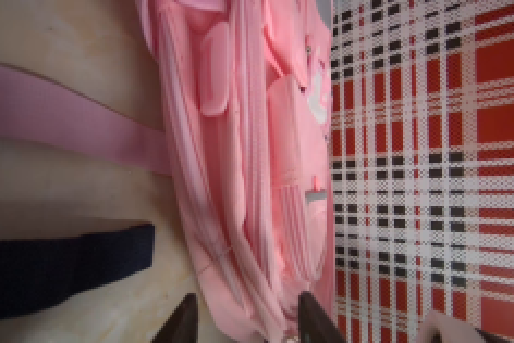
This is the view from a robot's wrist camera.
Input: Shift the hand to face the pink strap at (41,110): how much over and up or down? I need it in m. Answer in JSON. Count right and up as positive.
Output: {"right_m": -0.087, "up_m": 0.075}
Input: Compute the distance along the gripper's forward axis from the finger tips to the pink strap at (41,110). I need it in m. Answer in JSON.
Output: {"result_m": 0.031}
